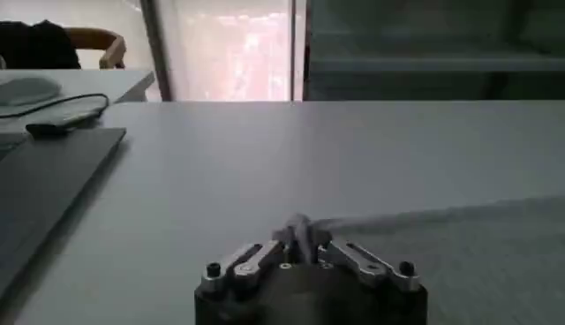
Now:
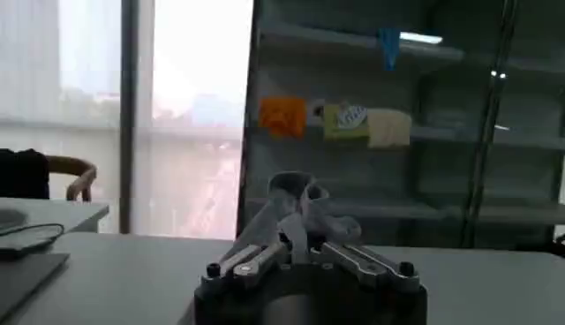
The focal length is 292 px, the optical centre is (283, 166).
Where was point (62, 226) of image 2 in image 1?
[105, 96]
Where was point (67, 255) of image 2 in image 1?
[123, 130]
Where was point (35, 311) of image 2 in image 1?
[107, 205]
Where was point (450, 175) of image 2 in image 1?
out of view
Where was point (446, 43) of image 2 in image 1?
out of view
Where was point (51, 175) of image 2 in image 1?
[78, 52]
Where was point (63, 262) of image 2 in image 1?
[120, 140]
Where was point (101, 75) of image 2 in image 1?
out of view
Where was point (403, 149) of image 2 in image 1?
out of view
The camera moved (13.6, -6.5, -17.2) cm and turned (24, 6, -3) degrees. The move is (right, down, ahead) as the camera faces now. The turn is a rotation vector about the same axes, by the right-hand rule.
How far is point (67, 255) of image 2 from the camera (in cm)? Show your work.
Match in image 1: (123, 130)
Lens distortion: small
Corrected for the turn = (123, 130) rotated by (-24, -6, 3) degrees = (73, 247)
Parallax in y = 247 - 255 = -8 px, too small to triangulate
Depth by eye ≈ 49.4 cm
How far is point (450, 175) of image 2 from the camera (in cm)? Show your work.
Match in image 1: out of view, so can't triangulate
Depth by eye ≈ 132.2 cm
